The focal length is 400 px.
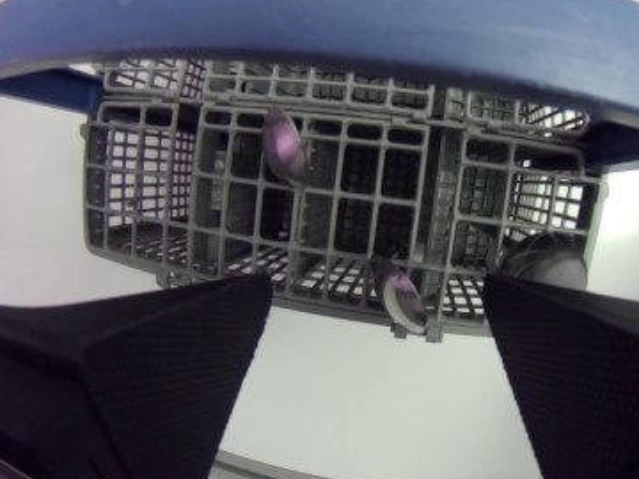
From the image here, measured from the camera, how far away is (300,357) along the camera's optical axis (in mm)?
288

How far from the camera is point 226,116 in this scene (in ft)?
0.493

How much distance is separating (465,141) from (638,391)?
0.103m

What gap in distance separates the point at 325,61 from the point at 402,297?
94 millimetres

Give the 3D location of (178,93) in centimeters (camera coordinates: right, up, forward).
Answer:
(-5.8, 5.6, 14.6)

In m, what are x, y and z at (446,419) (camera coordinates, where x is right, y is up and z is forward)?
(0.089, -0.137, 0.269)

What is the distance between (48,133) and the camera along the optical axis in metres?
0.326

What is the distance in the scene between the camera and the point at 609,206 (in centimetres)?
21.9

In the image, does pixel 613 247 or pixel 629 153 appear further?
pixel 613 247

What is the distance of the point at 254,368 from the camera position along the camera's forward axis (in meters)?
0.298

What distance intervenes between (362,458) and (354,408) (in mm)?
51

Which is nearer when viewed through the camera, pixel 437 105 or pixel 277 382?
pixel 437 105

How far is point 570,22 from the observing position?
0.034m

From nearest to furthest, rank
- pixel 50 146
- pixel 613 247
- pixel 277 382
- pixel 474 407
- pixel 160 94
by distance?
1. pixel 160 94
2. pixel 613 247
3. pixel 474 407
4. pixel 277 382
5. pixel 50 146

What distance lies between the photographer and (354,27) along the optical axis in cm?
3.8

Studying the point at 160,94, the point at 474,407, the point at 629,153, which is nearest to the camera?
the point at 629,153

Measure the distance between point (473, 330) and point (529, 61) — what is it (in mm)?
119

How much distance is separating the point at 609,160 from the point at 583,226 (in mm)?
33

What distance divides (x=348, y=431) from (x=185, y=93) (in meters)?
0.261

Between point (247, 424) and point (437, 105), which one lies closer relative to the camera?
point (437, 105)

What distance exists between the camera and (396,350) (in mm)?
269

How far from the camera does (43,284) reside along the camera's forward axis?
1.164ft

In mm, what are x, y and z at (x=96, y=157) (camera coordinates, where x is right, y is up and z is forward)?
(-107, 35, 168)
